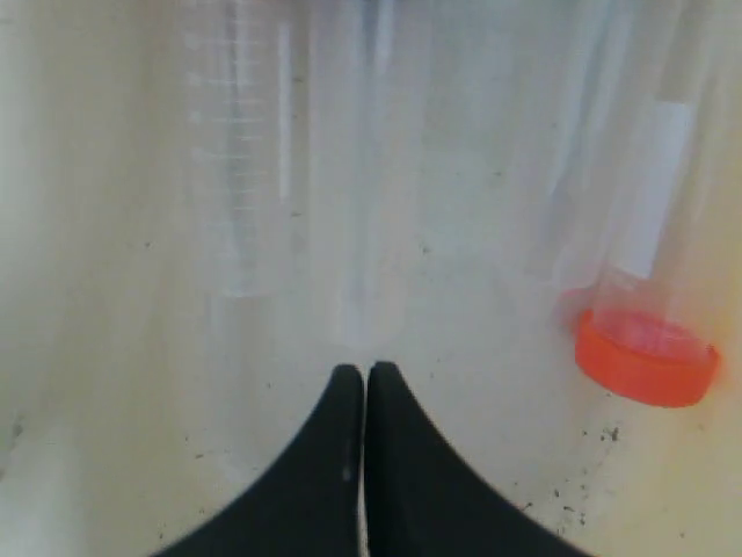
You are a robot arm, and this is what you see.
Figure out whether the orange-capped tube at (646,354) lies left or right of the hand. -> The answer is right.
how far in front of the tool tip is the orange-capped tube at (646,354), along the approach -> Approx. 3.0 centimeters.
